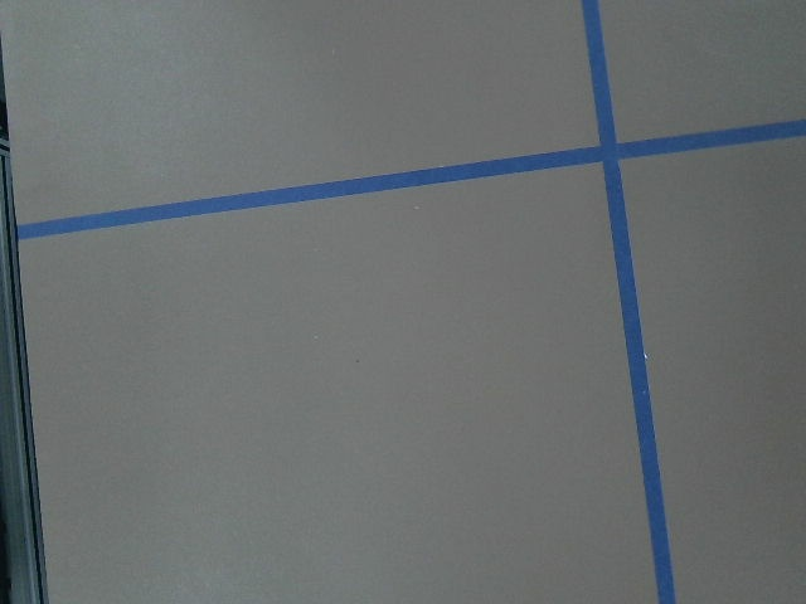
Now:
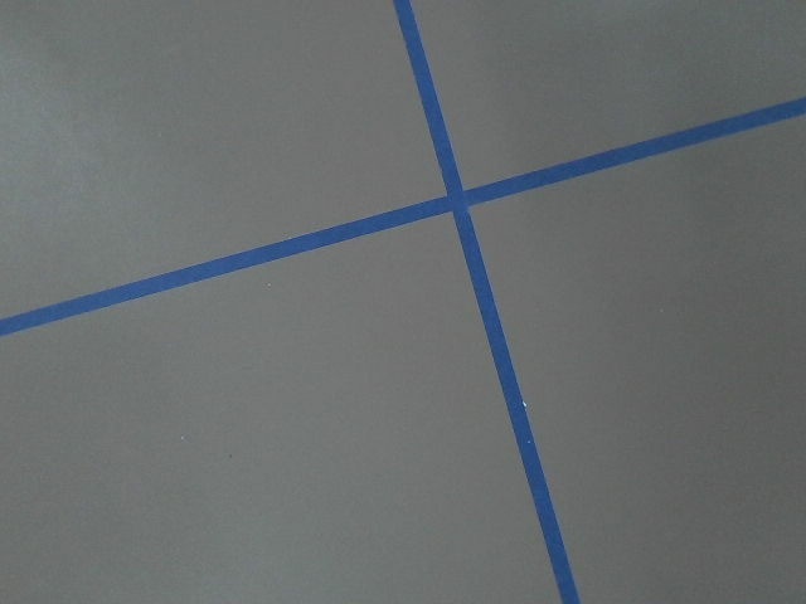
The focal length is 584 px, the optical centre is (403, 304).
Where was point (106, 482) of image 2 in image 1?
[238, 368]
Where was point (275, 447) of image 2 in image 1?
[398, 360]
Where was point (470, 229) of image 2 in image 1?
[617, 181]
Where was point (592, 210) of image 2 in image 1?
[742, 180]
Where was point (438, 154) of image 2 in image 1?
[598, 104]
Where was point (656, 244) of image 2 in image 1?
[801, 222]
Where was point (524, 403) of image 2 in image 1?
[645, 355]
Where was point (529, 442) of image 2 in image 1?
[644, 394]
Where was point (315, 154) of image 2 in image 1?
[477, 89]
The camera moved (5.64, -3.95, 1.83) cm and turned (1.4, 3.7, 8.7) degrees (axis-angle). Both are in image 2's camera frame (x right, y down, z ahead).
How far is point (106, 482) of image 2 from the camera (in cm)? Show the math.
Match in image 1: (238, 368)
Lens distortion: small
Without the rotation = (238, 368) rotated by (-1.4, -3.7, -8.7) degrees = (209, 412)
Shift in x = 209 - 106 = 103 px
Pixels from centre = 209 - 403 = -194 px
Depth = (focal length * move right - pixels from centre * move ahead) / shift = (584 * 5.64 - (-194) * 1.83) / 103 = (3293.76 - (-355.02)) / 103 = 3648.78 / 103 = 35.4 cm
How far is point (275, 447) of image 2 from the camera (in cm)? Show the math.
Match in image 1: (398, 360)
Lens distortion: small
Without the rotation = (398, 360) rotated by (-1.4, -3.7, -8.7) degrees = (370, 378)
Shift in x = 370 - 275 = 95 px
Pixels from centre = 370 - 403 = -33 px
Depth = (focal length * move right - pixels from centre * move ahead) / shift = (584 * 5.64 - (-33) * 1.83) / 95 = (3293.76 - (-60.39)) / 95 = 3354.15 / 95 = 35.3 cm
